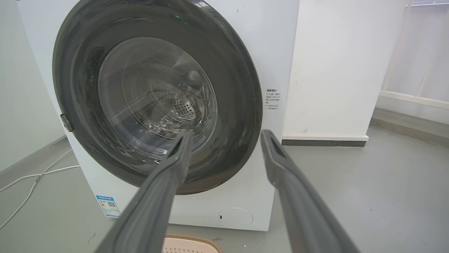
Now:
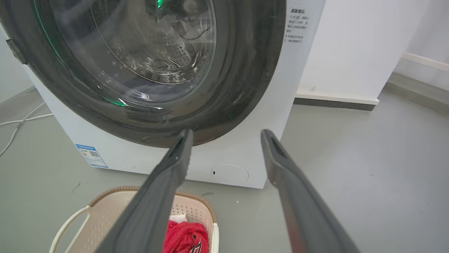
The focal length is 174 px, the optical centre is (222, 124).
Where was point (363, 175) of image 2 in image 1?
[363, 210]
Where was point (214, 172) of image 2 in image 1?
[220, 216]
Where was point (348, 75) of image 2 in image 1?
[334, 117]
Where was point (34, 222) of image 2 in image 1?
out of view
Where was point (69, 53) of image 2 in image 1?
[107, 122]
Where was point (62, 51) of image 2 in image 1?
[101, 122]
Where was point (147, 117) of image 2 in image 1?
hidden
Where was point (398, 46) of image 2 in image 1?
[372, 90]
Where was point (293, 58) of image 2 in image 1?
[273, 119]
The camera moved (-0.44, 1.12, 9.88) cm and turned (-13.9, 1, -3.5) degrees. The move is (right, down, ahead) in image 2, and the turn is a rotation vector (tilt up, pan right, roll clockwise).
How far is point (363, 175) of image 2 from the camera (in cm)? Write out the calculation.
Match in image 1: (363, 210)
Lens distortion: too large to triangulate
Depth ≈ 64.9 cm
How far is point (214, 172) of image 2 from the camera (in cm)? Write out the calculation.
Match in image 1: (220, 216)
Lens distortion: small
Without the rotation = (220, 216) rotated by (13.9, -1, 3.5) degrees = (213, 167)
Shift in y = 167 - 172 = -5 px, too small to triangulate
Depth ≈ 54.4 cm
